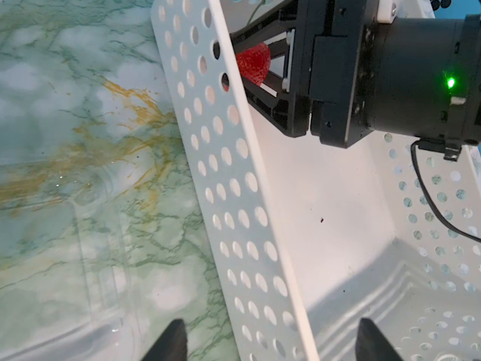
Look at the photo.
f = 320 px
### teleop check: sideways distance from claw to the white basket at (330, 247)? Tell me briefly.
Close to 53 millimeters to the right.

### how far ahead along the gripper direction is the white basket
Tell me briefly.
Looks like 137 millimeters.

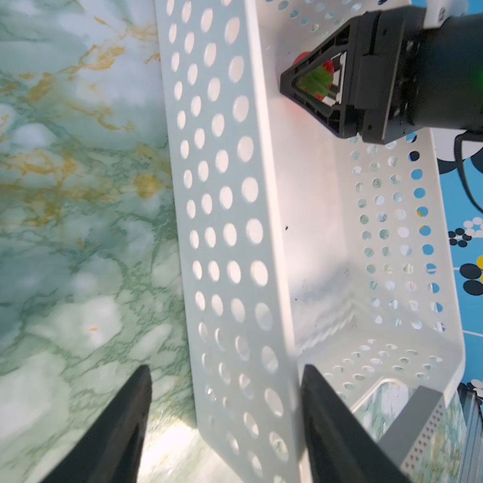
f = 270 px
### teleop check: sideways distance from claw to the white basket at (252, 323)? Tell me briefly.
Close to 12 millimeters to the right.

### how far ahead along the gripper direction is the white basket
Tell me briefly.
Looks like 14 millimeters.

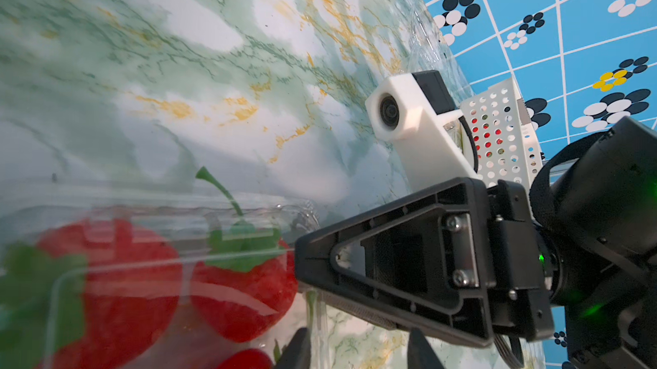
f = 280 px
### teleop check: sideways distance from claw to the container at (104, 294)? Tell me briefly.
Close to 85 millimeters to the left.

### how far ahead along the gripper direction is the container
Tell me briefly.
Looks like 7 millimeters.

